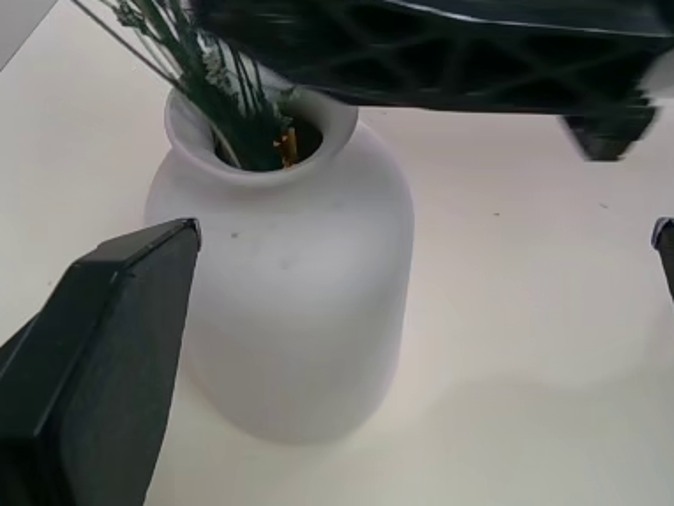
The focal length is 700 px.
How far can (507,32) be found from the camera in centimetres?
9.4

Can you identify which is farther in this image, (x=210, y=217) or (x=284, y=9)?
(x=210, y=217)

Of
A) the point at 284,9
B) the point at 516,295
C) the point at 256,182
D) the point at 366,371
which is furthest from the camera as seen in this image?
the point at 516,295

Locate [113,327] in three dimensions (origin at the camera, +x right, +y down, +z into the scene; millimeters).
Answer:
(-23, 7, 72)

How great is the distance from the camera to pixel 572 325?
283 millimetres

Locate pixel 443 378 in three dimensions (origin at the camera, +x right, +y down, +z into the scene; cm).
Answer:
(4.2, 4.8, 27.5)

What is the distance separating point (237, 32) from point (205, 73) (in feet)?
0.167

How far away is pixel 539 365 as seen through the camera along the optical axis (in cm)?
27.5

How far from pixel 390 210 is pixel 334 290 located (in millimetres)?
25

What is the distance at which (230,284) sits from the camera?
0.173 metres

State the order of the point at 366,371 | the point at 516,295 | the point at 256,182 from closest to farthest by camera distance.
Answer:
1. the point at 256,182
2. the point at 366,371
3. the point at 516,295

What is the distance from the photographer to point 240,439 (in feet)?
0.870

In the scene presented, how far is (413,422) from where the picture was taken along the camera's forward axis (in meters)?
0.267

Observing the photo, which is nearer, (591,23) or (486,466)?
(591,23)

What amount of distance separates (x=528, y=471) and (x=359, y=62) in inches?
7.91

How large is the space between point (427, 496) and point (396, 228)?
118 mm

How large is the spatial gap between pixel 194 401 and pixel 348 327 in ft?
0.350

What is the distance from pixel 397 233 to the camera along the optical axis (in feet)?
0.606

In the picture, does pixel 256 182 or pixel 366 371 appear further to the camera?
pixel 366 371

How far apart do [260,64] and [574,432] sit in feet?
0.695

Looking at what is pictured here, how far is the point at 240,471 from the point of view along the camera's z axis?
261mm

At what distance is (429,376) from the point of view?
0.275 m

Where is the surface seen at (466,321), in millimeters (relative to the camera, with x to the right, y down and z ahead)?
(53, 28, 286)
